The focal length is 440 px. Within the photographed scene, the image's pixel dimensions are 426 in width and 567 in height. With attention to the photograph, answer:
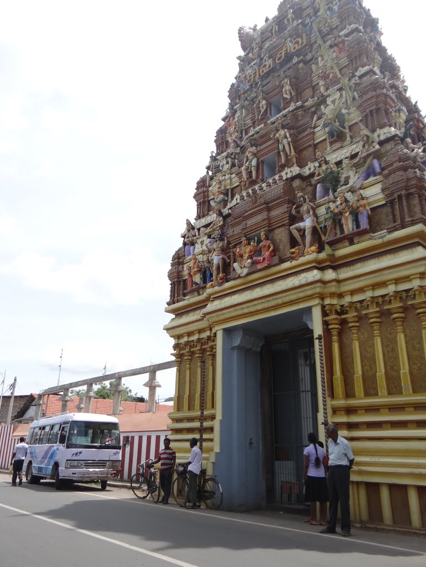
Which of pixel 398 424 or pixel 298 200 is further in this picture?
pixel 298 200

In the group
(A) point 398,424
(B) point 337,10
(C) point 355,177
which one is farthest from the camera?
(B) point 337,10

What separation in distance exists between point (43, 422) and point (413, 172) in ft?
55.2

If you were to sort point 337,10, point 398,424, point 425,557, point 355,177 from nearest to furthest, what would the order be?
point 425,557, point 398,424, point 355,177, point 337,10

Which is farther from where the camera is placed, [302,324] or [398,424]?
[302,324]

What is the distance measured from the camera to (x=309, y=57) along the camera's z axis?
49.1ft

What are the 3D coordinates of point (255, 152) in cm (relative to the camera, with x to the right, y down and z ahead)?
(143, -442, 1470)

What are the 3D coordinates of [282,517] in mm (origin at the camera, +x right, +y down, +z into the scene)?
(1518, 5124, 9516)

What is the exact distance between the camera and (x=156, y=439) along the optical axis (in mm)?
17578

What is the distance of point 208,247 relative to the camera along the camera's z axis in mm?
14312

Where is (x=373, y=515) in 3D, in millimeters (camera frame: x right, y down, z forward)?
(3042, 4409, 8266)

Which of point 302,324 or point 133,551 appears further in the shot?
point 302,324

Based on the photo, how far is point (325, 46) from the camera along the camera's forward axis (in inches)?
554

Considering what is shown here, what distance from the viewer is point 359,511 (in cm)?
838

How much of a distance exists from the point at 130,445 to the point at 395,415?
43.8ft

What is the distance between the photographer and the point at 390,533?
7508mm

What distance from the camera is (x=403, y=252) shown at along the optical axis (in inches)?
362

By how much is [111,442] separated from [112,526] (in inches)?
355

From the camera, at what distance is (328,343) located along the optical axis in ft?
32.6

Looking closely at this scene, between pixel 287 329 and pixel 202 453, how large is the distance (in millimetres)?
4064

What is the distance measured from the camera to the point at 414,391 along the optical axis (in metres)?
8.48

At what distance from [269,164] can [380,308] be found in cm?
744

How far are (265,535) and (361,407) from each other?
10.8 feet
